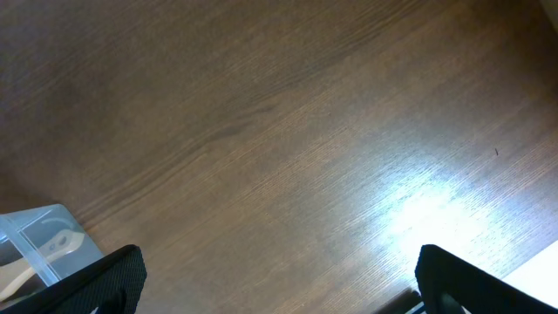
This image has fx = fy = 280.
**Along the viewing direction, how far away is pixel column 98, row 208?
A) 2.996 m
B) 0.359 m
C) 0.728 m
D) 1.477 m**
B) 0.359 m

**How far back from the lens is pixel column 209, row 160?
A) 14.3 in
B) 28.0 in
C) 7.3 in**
A) 14.3 in

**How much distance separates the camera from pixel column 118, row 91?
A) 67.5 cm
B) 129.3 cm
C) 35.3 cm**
C) 35.3 cm

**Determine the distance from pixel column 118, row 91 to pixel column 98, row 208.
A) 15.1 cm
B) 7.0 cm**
A) 15.1 cm

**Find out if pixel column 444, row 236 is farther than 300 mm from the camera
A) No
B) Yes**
B) Yes

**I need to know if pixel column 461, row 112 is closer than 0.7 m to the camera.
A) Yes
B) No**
A) Yes

